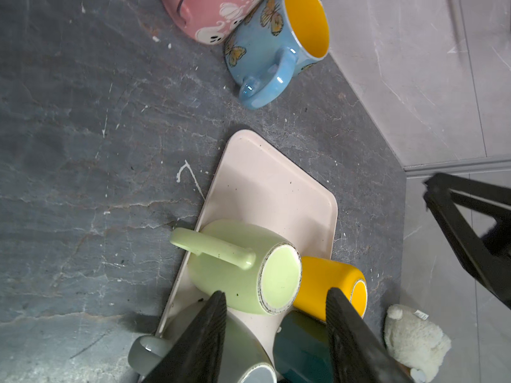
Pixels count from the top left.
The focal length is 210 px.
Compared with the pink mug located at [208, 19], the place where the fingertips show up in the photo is lower.
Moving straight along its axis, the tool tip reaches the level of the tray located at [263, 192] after 22 centimetres.
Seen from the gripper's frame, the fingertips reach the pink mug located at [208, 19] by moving 7 centimetres to the left, 13 centimetres up and 21 centimetres forward.
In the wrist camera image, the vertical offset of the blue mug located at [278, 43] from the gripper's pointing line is 11 centimetres up.
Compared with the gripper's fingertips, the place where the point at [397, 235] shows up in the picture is higher.
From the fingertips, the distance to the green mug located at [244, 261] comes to 9 centimetres.
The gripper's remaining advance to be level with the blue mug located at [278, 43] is 20 centimetres.
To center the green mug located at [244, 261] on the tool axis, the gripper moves 3 centimetres to the left and 5 centimetres down.
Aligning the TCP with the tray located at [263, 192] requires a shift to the left.
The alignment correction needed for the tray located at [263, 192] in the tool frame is 2 centimetres to the left and 7 centimetres down.
